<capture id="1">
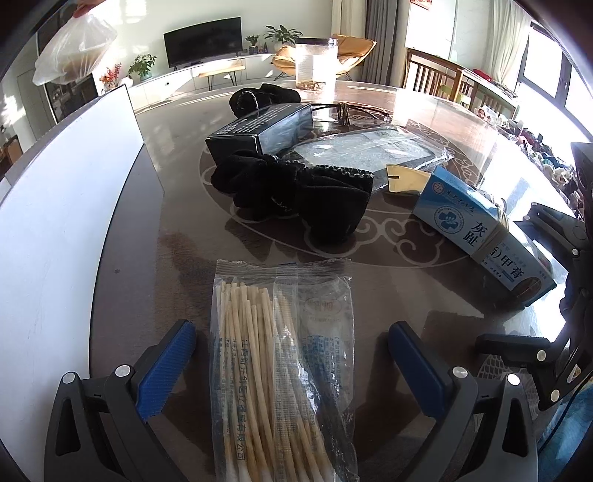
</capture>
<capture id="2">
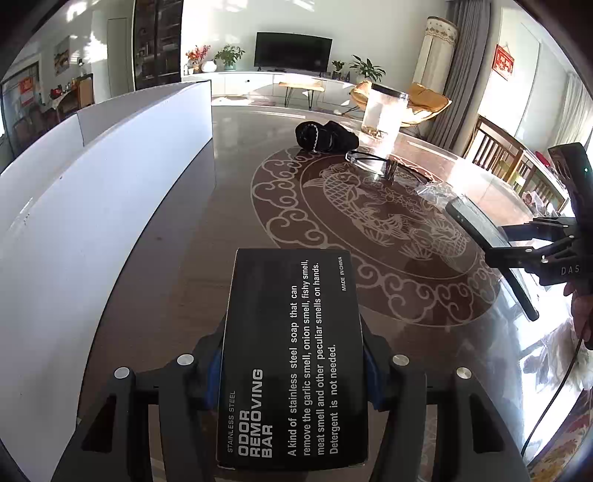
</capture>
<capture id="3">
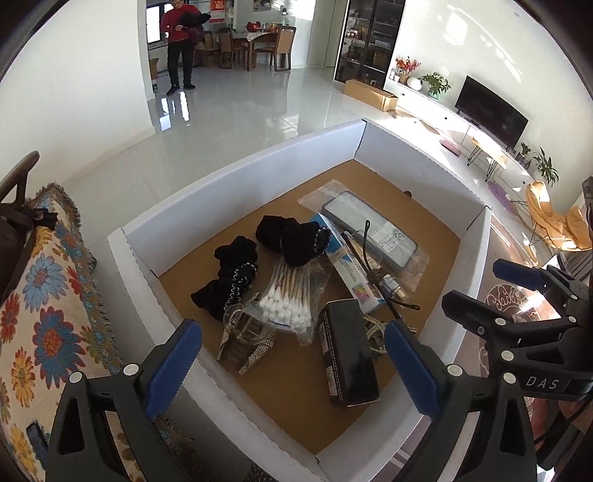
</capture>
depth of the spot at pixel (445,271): 31.3 cm.
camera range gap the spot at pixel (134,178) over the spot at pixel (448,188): 89.4 cm.
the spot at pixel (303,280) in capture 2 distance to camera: 10.7 cm.
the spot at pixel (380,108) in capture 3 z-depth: 198.1 cm.
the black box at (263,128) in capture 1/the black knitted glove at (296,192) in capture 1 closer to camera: The black knitted glove.
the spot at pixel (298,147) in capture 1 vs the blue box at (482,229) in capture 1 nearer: The blue box at (482,229) in capture 1.
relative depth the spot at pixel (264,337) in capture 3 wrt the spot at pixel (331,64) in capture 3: -260.0 cm.
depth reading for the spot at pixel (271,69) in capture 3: 268.3 cm.
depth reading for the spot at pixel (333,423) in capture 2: 6.4 cm.
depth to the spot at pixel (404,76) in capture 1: 159.6 cm.
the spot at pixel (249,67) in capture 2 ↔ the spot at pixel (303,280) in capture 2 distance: 279.6 cm.
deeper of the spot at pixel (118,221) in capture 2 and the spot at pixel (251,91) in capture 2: The spot at pixel (251,91) in capture 2.
